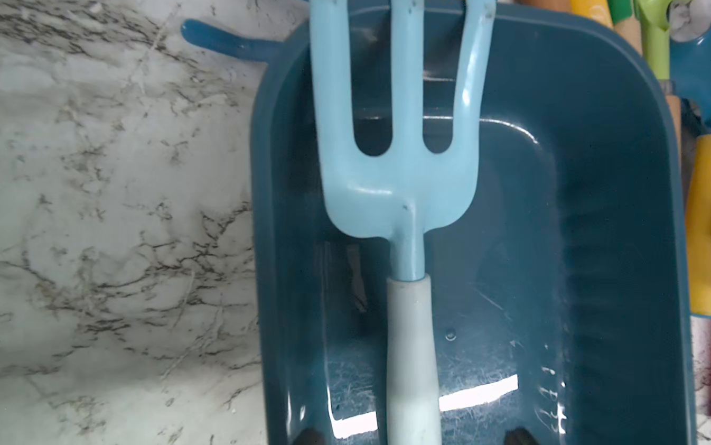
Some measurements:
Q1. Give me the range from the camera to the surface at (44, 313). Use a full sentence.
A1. The depth of the surface at (44, 313) is 159mm.

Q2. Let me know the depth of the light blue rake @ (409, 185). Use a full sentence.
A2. The depth at the light blue rake @ (409, 185) is 122mm.

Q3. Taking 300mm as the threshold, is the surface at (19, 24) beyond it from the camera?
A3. No

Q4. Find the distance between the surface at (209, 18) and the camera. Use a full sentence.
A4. Measured from the camera, the surface at (209, 18) is 175mm away.

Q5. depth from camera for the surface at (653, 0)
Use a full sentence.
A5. The depth of the surface at (653, 0) is 196mm.

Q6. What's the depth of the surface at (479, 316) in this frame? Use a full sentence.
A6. In camera coordinates, the surface at (479, 316) has a depth of 171mm.

